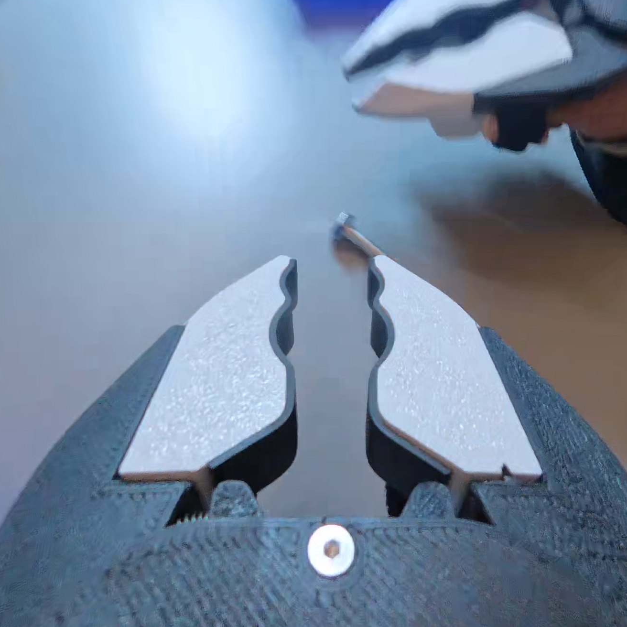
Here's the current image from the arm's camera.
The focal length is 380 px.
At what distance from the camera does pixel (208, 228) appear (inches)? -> Approx. 8.7 in.
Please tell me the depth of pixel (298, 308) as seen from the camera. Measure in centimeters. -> Approx. 21.6 cm.
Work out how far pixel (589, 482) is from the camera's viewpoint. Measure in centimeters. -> Approx. 6.1 cm.
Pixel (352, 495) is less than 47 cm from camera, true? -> Yes.
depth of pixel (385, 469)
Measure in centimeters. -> Approx. 7.6 cm.
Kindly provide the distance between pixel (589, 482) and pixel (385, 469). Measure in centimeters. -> Approx. 3.4 cm.
